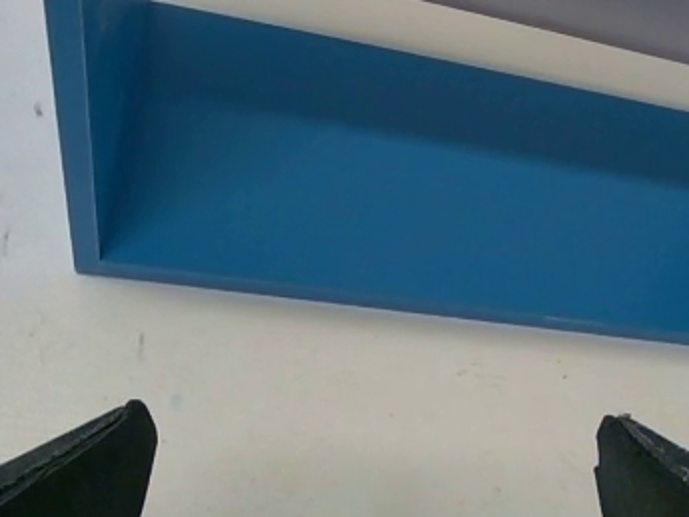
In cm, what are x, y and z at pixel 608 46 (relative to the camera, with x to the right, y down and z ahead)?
(20.4, -16.3, 60.7)

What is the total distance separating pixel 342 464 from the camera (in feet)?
1.196

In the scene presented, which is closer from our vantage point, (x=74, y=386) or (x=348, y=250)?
(x=74, y=386)

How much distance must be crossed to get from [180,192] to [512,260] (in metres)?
0.188

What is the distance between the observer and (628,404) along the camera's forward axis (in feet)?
1.380

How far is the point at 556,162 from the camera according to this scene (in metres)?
0.508

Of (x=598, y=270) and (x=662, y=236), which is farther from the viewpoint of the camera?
(x=662, y=236)

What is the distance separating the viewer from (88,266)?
389mm

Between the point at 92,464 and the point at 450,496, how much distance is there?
0.273m

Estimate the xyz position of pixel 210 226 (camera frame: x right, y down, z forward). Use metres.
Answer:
(-0.069, -0.016, 0.416)

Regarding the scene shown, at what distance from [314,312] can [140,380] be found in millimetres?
95

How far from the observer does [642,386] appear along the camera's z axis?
430 mm

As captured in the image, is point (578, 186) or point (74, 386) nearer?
point (74, 386)

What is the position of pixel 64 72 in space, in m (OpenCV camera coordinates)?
(-0.102, -0.067, 0.302)

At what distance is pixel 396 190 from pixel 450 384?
122 millimetres

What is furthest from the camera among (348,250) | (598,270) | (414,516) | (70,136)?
(598,270)

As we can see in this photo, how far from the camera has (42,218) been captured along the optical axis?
40.8 centimetres

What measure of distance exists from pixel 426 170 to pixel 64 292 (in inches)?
8.50

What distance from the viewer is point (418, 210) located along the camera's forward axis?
456 mm

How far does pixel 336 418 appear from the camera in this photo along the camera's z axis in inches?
14.88

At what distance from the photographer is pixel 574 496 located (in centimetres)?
38.1

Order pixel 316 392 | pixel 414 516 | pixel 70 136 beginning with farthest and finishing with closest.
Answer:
pixel 316 392
pixel 414 516
pixel 70 136

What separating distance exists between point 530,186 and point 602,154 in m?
0.071
